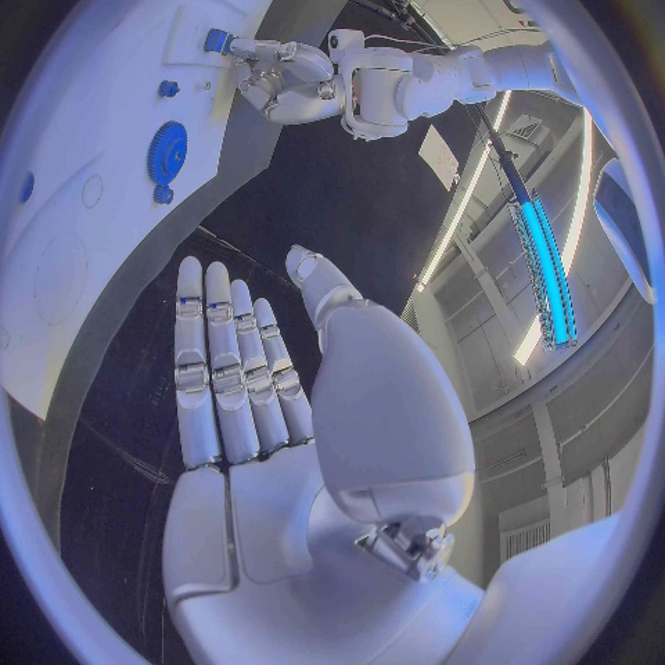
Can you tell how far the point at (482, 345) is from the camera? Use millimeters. 2060 mm
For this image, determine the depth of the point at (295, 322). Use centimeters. 90.4 cm
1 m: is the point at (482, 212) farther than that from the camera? yes
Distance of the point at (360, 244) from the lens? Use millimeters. 976 mm
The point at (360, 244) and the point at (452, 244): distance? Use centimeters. 237.9 cm
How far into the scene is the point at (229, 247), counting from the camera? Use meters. 0.849 m
